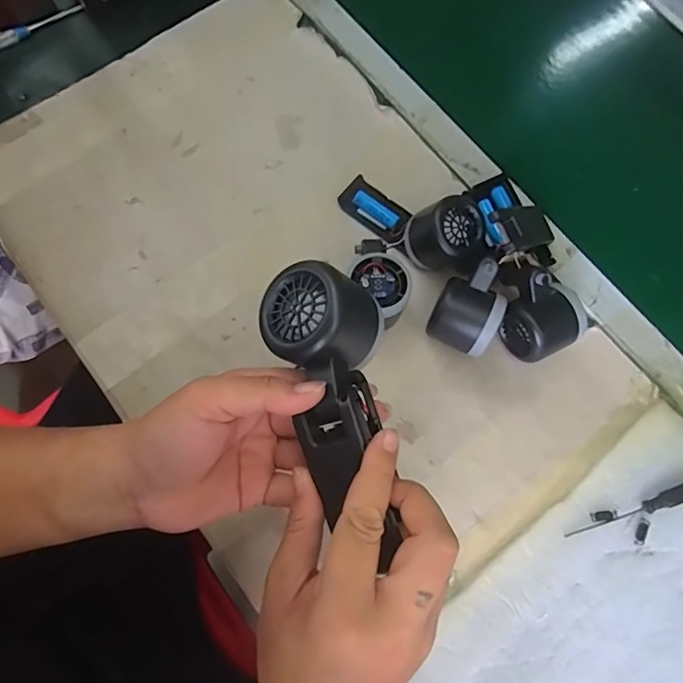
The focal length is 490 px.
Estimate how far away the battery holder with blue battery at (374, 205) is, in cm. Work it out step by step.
Edges: (343, 190), (402, 236)
Physical span: about 7.4 cm
Span in pixels = sqrt((402 - 343)^2 + (236 - 190)^2) = 75 px
Depth = focal length * physical span / span in pixels = 490 * 7.4 / 75 = 48.3 cm
